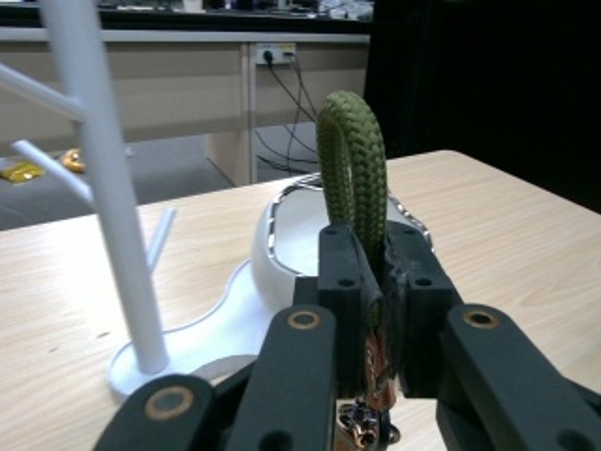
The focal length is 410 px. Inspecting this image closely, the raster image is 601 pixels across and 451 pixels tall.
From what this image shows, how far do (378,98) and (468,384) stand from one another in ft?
5.01

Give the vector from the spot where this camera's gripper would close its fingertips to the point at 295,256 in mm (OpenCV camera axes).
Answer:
(-22, 17, 210)

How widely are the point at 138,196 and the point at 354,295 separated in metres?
1.99

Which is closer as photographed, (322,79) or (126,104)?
(126,104)

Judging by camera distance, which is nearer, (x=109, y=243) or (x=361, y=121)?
(x=361, y=121)

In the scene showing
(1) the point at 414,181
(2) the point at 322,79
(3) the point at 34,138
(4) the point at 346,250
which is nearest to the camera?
(4) the point at 346,250

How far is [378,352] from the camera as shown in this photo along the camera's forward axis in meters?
0.09

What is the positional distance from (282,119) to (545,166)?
111.5 cm

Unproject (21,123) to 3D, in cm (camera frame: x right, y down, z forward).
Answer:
(-88.5, -32.7, 136.9)

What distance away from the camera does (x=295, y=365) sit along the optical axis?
6.0 centimetres

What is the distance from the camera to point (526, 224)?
50.8 centimetres

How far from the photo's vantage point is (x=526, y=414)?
1.91 inches

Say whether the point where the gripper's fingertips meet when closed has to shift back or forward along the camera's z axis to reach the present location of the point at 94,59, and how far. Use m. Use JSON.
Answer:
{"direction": "forward", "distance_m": 0.070}

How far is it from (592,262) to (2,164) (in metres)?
2.33

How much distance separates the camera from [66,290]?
373mm

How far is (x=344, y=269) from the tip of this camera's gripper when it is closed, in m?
0.03

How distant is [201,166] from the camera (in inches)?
89.40

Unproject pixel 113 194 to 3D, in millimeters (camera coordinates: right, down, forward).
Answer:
(-92, -15, 211)

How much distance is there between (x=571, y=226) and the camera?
0.51 m

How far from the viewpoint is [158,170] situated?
220.8cm

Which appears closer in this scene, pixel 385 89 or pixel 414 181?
pixel 414 181

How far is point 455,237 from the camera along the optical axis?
47.4 centimetres

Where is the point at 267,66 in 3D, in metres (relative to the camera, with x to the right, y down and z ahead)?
(-0.131, -0.652, 1.689)

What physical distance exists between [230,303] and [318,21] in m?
1.55

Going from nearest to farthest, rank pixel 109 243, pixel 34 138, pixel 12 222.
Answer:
pixel 109 243, pixel 34 138, pixel 12 222

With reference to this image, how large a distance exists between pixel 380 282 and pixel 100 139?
6.13 inches

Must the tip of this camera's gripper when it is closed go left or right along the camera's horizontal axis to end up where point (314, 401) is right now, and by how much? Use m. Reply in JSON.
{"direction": "left", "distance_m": 0.017}
